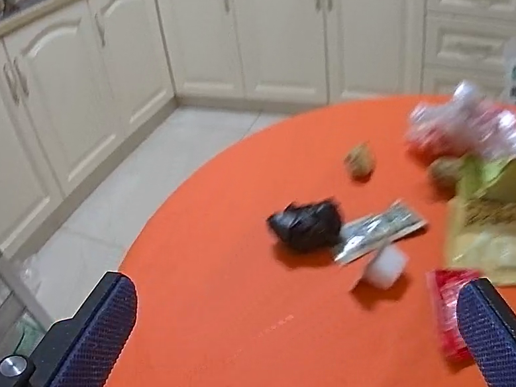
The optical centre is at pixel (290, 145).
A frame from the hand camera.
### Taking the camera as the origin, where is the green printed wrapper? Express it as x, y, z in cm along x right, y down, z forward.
(8.3, 6.9, 39.2)

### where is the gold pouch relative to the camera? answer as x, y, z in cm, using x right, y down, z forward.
(19.7, 7.4, 34.9)

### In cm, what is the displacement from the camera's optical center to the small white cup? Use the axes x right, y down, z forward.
(7.8, 9.5, 33.2)

